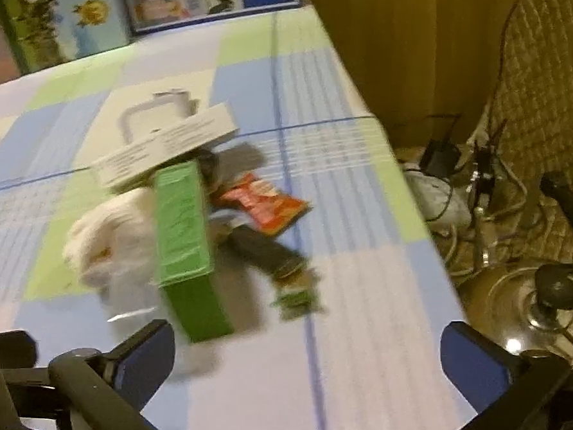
Input: Trimming the image from the top edge downward, which of the metal kettle or the red snack packet @ (274, 209) stays visible longer?
A. the metal kettle B. the red snack packet
Output: A.
Input: Would choosing the metal kettle be an error if the request was for whichever of the metal kettle and the red snack packet @ (274, 209) is further right in the image?
A. no B. yes
Output: A.
Input: If the wrist camera rolled 180 degrees about its lens axis, on which side of the metal kettle would the red snack packet @ (274, 209) appear, left or right?
A. left B. right
Output: B.
Input: Suppose the picture is drawn on a screen starting at its bottom row. Which shows up first, the red snack packet @ (274, 209) or the metal kettle?
A. the metal kettle B. the red snack packet
Output: A.
